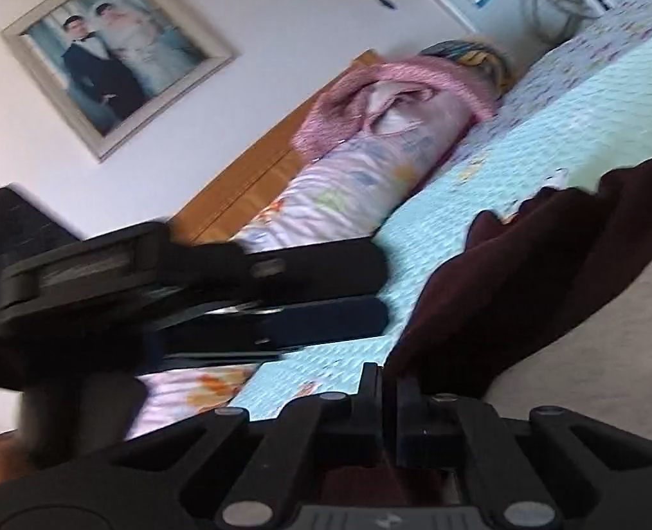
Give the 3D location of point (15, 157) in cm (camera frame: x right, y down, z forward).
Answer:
(-120.8, -39.6, 153.0)

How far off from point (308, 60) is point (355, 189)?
1.088 metres

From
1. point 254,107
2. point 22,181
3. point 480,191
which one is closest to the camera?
point 480,191

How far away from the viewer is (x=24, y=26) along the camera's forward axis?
5.207ft

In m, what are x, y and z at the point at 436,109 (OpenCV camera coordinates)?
(0.304, -0.440, 1.276)

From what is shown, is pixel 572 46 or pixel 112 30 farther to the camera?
pixel 112 30

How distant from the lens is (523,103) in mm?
971

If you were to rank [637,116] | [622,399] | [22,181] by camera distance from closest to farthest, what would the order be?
[622,399]
[637,116]
[22,181]

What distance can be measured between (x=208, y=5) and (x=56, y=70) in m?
0.725

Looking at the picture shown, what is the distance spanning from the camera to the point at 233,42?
1890mm

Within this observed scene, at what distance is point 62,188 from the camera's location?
157.9cm

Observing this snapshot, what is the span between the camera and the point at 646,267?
0.484 ft

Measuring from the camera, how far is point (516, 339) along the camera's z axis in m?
0.167

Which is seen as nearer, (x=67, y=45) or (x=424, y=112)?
(x=424, y=112)

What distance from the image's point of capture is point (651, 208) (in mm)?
160

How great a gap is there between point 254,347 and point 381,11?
2.352m

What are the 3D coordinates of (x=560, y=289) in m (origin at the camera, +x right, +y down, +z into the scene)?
(0.090, 0.009, 0.169)

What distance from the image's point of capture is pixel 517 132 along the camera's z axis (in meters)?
0.732

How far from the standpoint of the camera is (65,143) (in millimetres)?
1605

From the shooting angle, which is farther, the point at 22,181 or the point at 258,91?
the point at 258,91

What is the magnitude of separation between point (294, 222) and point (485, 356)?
0.990 metres

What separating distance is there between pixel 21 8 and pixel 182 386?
6.060ft

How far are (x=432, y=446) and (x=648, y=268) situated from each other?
120mm
